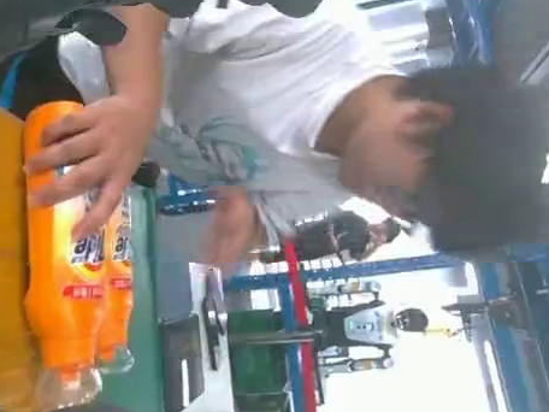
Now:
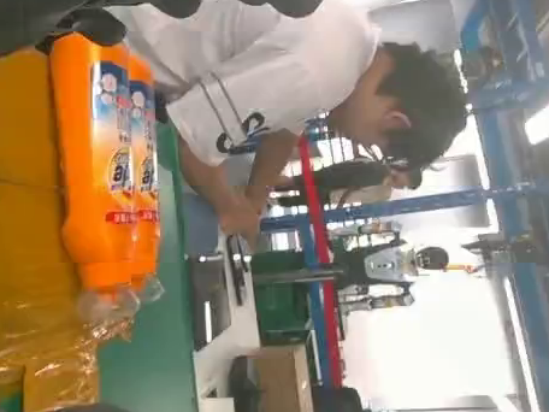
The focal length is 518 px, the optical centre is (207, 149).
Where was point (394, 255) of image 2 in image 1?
[373, 316]
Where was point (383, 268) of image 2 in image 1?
[363, 329]
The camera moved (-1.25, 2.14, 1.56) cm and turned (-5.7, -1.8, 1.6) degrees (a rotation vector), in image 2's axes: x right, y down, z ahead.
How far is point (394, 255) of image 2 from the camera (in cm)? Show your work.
In image 1: (373, 316)
Lens distortion: small
Corrected for the turn = (373, 316) rotated by (5.7, 1.8, -1.6) degrees = (390, 257)
Parallax in x = 390 - 394 = -4 px, too small to triangulate
Depth by eye ≈ 307.6 cm
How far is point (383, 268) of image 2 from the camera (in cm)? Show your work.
In image 1: (363, 329)
Lens distortion: small
Corrected for the turn = (363, 329) rotated by (5.7, 1.8, -1.6) degrees = (380, 270)
Parallax in x = 380 - 383 = -3 px, too small to triangulate
Depth by eye ≈ 309.7 cm
